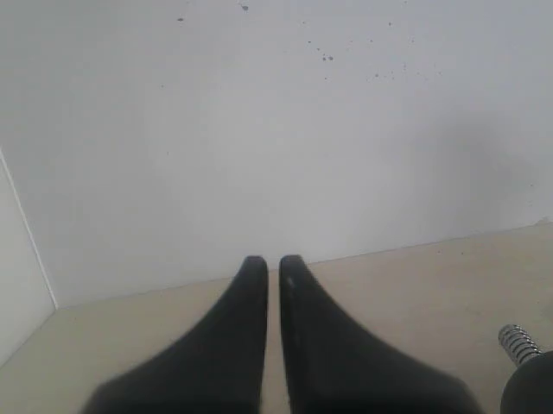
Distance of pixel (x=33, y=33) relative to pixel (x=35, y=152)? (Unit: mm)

About 170 mm, straight-line.

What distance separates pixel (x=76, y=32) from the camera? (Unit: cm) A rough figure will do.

The camera is 60 cm from pixel (x=76, y=32).

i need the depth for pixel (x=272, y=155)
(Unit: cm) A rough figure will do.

Its depth is about 65 cm.

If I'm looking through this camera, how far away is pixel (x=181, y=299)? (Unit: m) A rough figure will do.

About 0.66 m from the camera.

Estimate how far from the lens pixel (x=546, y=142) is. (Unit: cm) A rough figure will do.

Depth: 64 cm.

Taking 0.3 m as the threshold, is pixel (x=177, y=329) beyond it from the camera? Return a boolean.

True

